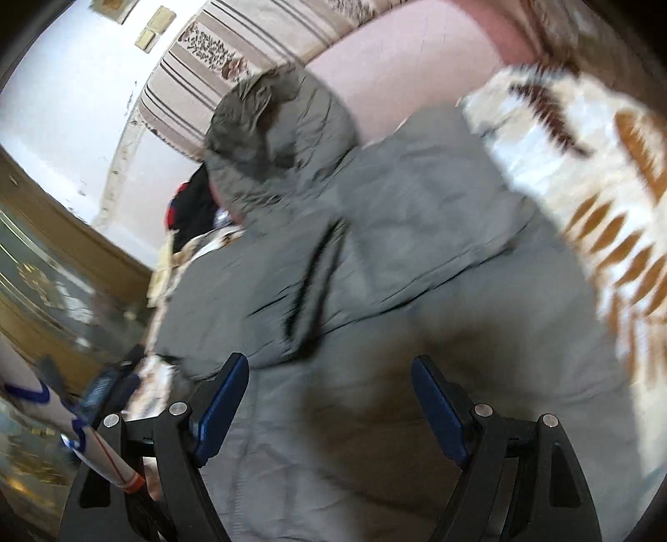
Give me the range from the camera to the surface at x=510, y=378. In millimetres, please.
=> about 92 millimetres
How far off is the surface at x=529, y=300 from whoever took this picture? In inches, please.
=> about 4.0 inches
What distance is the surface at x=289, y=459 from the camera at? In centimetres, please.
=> about 15.2 centimetres
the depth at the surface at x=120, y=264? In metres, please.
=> about 1.025 metres
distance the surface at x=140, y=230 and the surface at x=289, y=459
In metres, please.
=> about 1.372 metres
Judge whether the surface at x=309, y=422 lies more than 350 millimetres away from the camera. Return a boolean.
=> false
